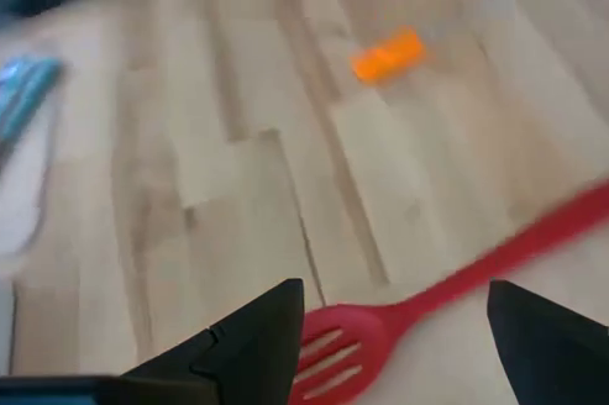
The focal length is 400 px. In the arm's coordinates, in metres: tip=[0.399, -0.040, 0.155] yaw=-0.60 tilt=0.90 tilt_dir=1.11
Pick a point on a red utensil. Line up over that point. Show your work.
Red utensil: at (363, 329)
Going straight down, the gripper lands at: (421, 382)
Offset right in the image ≈ -0.031 m
Offset up in the image ≈ 0.027 m
Image right, in the arm's axes = (cos(yaw), sin(yaw)) = (cos(-0.60), sin(-0.60)) = (0.825, -0.565)
Image up, in the arm's axes = (-sin(yaw), cos(yaw)) = (0.565, 0.825)
Move = offset right × image right + offset up × image up = -0.031 × (0.825, -0.565) + 0.027 × (0.565, 0.825) = (-0.010, 0.040) m
Target = tip + move = (0.399, -0.040) + (-0.010, 0.040) = (0.389, 0.000) m
Length of the move = √((-0.010)² + 0.040²) = 0.041 m
Lined up already (within 0.02 m)? 0.041 ≥ 0.02, so no
